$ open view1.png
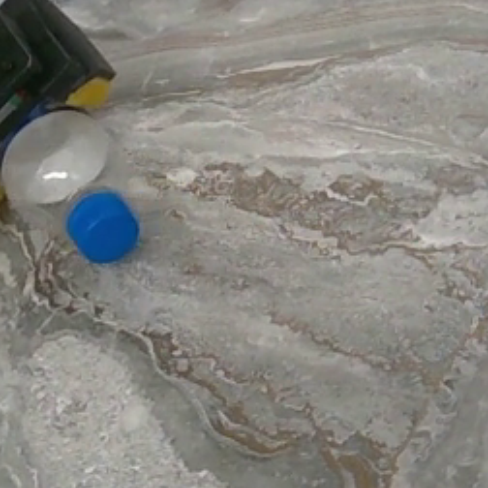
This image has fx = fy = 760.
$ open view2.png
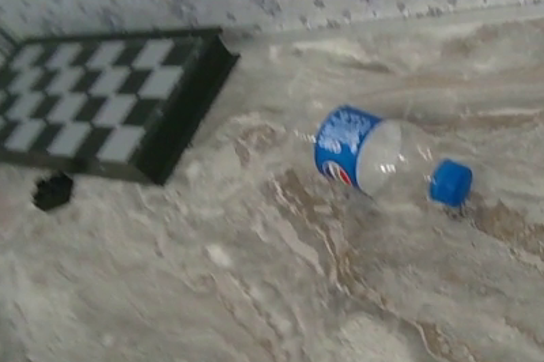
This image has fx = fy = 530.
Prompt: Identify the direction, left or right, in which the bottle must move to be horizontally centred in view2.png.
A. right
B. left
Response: B.

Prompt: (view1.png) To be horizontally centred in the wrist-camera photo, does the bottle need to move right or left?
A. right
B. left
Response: A.

